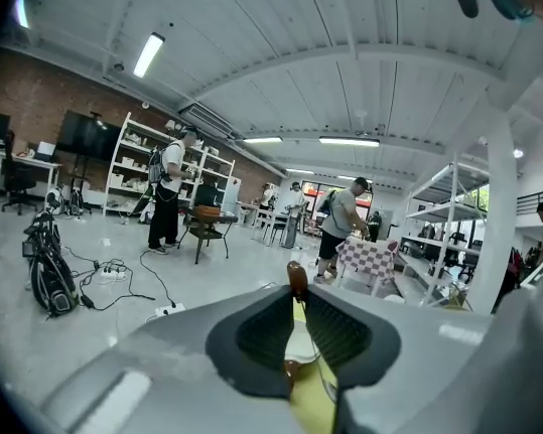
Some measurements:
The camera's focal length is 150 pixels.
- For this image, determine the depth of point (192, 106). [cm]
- 276.1 centimeters
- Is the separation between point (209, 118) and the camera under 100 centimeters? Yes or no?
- no
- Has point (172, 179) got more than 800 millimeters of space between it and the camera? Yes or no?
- yes
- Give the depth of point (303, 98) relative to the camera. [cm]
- 199.9 centimeters
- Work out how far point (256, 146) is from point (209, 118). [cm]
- 166.8 centimeters
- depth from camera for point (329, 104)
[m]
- 1.931 meters
